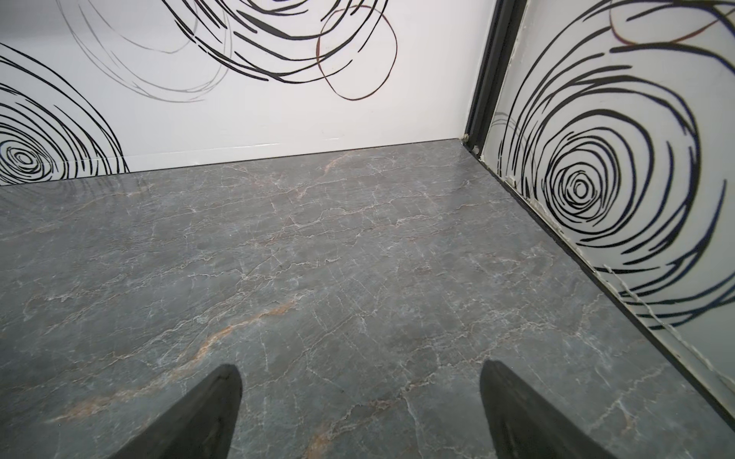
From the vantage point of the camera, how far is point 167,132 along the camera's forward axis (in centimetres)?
42.2

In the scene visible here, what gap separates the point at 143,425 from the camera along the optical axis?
168 millimetres

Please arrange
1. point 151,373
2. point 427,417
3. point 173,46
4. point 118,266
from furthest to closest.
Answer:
1. point 173,46
2. point 118,266
3. point 151,373
4. point 427,417

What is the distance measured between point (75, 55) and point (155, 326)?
394 millimetres

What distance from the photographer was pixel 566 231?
33.0 cm

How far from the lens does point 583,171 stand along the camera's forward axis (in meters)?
0.30

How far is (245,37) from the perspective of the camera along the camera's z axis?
36.3 centimetres

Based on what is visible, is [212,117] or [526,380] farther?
[212,117]

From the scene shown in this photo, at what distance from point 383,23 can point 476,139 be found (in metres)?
0.24

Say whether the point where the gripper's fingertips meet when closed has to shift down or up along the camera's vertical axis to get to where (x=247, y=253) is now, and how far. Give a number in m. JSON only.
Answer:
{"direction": "up", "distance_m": 0.024}

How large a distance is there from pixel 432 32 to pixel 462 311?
38.0cm

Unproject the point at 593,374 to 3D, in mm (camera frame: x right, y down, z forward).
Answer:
(166, 97, 182)

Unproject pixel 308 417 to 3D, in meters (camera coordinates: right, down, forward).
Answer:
(-0.033, 0.116, 0.168)

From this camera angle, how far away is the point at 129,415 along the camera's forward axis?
173 mm

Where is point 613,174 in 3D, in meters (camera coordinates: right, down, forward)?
(0.266, -0.052, 0.269)

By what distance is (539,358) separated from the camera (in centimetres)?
19.0

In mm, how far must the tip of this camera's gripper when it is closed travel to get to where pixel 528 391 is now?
54

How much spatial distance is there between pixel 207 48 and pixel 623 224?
550 mm

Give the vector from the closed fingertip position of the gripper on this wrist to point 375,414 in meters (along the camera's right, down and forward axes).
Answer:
(0.012, 0.063, 0.072)

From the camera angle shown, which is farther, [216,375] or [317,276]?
[317,276]

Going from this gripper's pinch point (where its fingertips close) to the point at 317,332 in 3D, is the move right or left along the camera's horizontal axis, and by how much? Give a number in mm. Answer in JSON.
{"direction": "left", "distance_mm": 33}

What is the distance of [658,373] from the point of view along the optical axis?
181mm

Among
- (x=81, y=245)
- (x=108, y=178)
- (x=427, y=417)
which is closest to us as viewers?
(x=427, y=417)

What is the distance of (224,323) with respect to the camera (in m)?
0.22

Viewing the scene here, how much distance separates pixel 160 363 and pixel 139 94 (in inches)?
15.24

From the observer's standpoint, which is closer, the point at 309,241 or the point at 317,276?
the point at 317,276

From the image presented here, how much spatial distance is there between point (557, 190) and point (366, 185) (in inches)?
9.88
